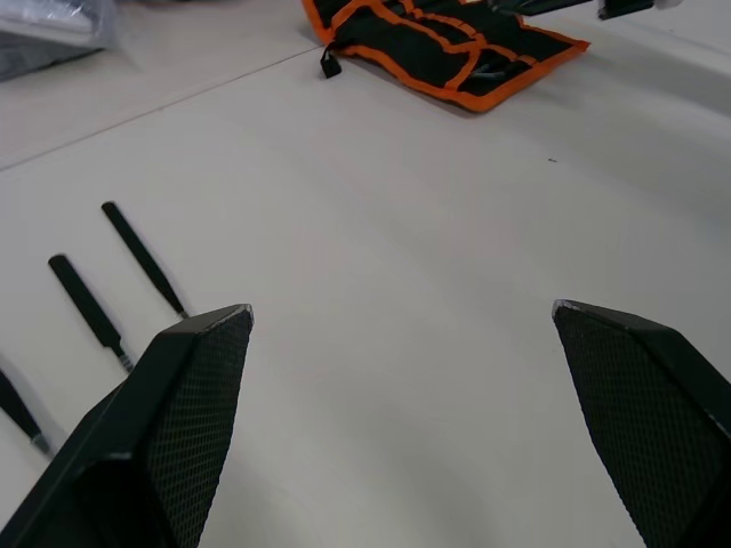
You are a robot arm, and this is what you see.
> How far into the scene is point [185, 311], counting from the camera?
22.0 cm
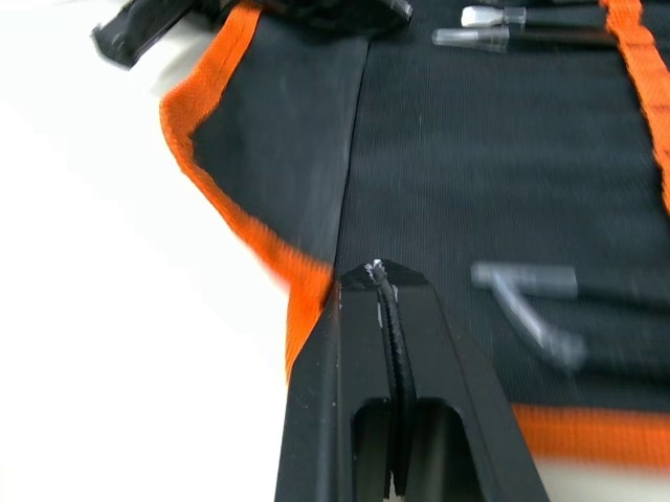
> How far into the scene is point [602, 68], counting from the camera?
13.6 cm
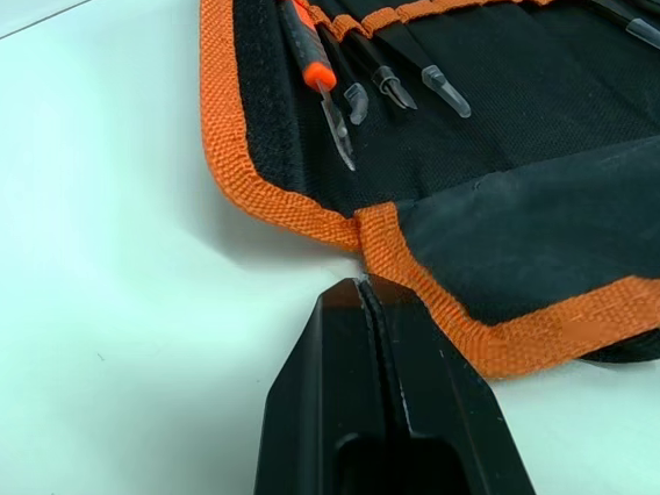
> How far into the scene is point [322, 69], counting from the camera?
13.5 cm
